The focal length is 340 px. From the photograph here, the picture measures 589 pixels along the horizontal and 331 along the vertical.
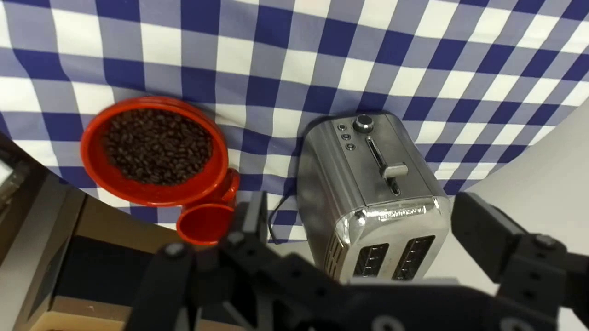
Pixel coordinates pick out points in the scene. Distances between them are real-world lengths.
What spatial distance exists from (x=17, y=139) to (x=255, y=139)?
0.299 metres

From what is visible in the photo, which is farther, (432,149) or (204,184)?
(432,149)

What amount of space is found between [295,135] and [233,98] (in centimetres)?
11.2

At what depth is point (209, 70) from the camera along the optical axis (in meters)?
0.413

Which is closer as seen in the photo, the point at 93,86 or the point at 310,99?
the point at 93,86

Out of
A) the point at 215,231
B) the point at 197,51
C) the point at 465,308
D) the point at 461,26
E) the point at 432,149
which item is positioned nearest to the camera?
the point at 465,308

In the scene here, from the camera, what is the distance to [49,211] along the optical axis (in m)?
1.049

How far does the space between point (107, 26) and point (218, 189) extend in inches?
9.28

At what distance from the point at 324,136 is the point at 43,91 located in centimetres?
33.9

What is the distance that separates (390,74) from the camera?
467 mm

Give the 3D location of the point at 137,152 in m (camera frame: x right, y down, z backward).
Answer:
(-0.201, -0.018, -0.430)

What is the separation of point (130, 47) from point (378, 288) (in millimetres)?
386

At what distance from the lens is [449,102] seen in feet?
1.712

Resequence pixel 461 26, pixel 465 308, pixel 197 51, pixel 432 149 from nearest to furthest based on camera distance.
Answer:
pixel 465 308 < pixel 197 51 < pixel 461 26 < pixel 432 149

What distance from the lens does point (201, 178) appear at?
46.7cm

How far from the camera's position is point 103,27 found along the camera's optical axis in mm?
358

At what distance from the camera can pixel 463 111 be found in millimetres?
541

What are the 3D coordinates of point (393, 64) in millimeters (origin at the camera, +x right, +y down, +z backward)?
(133, -138, -458)

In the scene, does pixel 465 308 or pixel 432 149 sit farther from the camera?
pixel 432 149

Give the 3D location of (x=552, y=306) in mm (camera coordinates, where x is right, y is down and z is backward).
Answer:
(62, 34, -82)

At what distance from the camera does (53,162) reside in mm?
456

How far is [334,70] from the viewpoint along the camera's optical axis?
0.447 meters

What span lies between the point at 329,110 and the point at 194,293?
406 mm
